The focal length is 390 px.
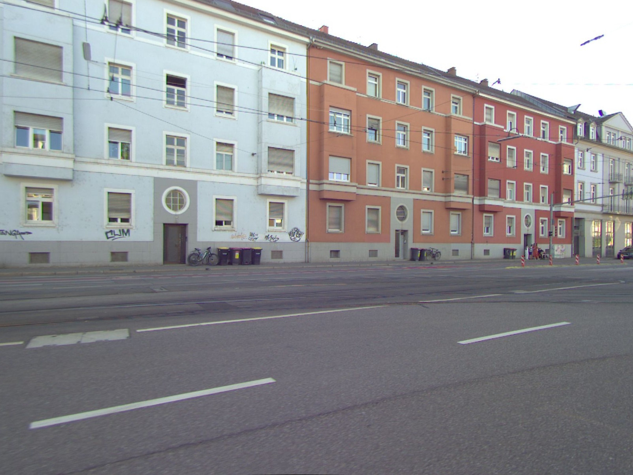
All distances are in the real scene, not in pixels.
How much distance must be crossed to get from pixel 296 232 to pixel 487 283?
1563 cm

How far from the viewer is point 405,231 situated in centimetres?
3262

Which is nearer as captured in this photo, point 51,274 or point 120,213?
point 51,274

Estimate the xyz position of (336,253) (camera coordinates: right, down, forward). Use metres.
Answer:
(1.49, 1.11, 28.95)

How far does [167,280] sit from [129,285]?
7.68ft

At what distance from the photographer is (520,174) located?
4160 centimetres

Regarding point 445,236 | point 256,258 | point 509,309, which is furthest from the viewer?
point 445,236

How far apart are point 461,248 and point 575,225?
2217 centimetres

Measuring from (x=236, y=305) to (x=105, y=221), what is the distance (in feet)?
52.6

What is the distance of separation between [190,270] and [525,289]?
15058 millimetres

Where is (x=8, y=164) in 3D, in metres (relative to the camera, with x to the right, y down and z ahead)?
(-14.49, -3.33, 17.75)

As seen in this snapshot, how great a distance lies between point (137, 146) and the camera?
2138cm

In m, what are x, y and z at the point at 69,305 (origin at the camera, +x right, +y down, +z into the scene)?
(-5.14, 1.36, 7.89)

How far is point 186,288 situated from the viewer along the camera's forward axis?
11038mm

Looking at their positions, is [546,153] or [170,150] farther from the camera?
[546,153]

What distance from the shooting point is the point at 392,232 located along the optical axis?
31.9m

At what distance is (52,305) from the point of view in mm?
7773

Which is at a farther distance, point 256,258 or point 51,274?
point 256,258

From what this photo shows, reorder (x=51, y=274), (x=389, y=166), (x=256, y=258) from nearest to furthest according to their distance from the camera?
(x=51, y=274), (x=256, y=258), (x=389, y=166)

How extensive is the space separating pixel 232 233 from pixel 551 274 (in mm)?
17146

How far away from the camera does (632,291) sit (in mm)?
11459

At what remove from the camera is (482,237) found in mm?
38080

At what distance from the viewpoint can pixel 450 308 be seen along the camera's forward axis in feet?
27.5
